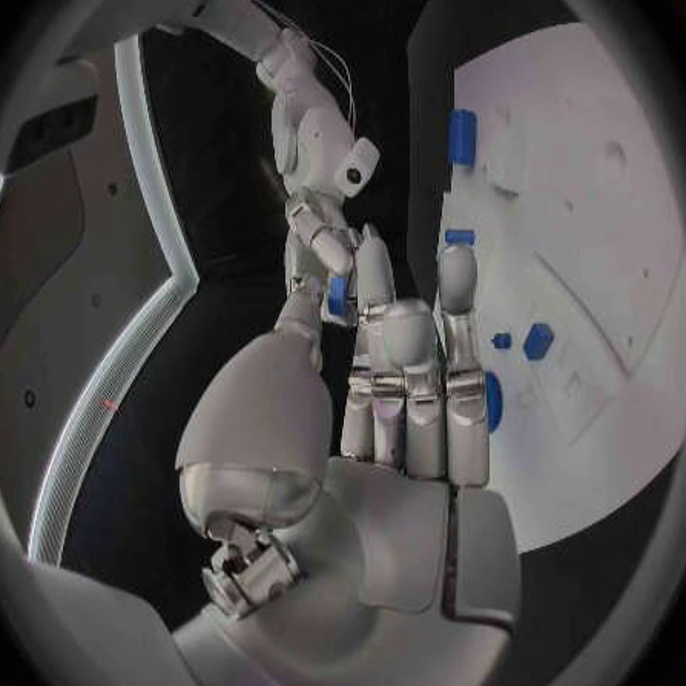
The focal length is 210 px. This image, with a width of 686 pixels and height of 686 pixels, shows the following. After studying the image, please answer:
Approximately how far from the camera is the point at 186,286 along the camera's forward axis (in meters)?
1.530

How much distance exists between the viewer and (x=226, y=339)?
115.4 centimetres

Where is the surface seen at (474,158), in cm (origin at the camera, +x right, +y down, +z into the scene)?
(16.5, -18.2, 19.0)

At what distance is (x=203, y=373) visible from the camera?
1019mm

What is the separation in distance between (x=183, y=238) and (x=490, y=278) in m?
2.102

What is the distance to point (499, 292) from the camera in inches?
7.28

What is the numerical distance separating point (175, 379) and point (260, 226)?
38.46 inches

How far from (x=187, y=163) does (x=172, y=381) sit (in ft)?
3.978

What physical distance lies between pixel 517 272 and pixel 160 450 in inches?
52.79

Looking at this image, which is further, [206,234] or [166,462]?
[206,234]

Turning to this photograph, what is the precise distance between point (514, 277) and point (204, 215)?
1.791m

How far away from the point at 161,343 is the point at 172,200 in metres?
0.935

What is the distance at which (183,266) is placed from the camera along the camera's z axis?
147.7 cm

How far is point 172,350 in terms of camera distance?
1186mm

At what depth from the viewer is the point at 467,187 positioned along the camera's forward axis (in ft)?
0.745

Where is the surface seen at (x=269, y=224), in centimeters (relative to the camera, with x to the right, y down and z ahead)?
(-49.3, -63.6, 126.3)

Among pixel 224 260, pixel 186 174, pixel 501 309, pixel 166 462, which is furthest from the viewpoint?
pixel 224 260

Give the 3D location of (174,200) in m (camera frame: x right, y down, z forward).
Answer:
(-1.369, -0.928, 1.203)

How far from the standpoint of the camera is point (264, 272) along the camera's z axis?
152.2cm

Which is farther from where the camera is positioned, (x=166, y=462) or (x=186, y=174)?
(x=186, y=174)

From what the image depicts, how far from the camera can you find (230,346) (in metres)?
1.114

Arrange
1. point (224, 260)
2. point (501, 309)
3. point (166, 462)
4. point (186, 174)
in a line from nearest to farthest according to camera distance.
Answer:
1. point (501, 309)
2. point (166, 462)
3. point (186, 174)
4. point (224, 260)

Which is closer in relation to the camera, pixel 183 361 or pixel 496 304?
pixel 496 304
